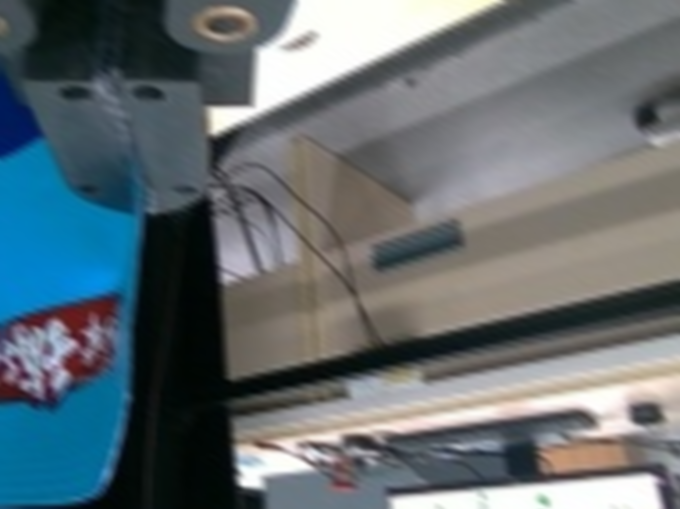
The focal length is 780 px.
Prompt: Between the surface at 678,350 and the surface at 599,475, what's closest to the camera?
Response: surface at 678,350

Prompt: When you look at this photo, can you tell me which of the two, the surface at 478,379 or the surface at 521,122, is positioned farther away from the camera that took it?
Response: surface at 521,122

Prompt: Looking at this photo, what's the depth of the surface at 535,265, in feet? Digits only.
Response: 5.2

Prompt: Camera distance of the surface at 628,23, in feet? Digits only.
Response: 5.4

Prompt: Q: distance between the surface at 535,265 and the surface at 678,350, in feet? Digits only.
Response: 1.0

